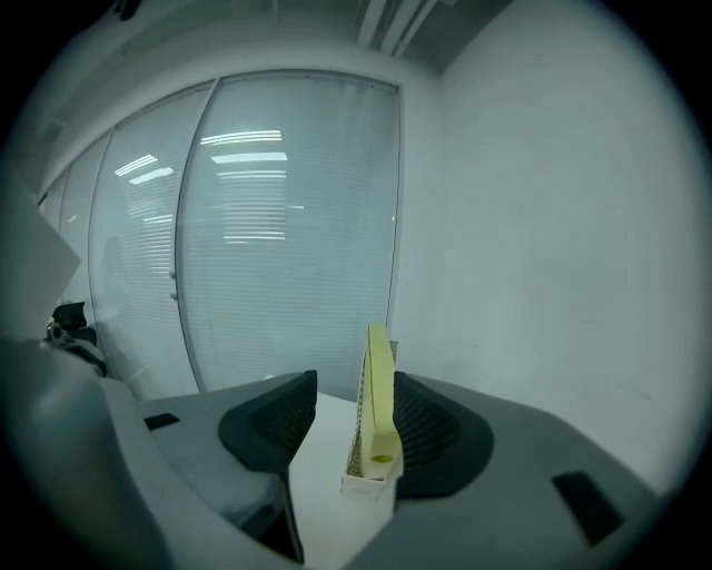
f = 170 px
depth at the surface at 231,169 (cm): 61.6
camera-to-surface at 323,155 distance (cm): 71.0
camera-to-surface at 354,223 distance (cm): 79.7
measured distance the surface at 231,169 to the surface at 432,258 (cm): 114.8
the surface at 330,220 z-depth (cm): 77.1
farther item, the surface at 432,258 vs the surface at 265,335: surface at 432,258
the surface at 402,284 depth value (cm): 87.4
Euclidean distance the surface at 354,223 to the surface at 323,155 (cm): 38.8
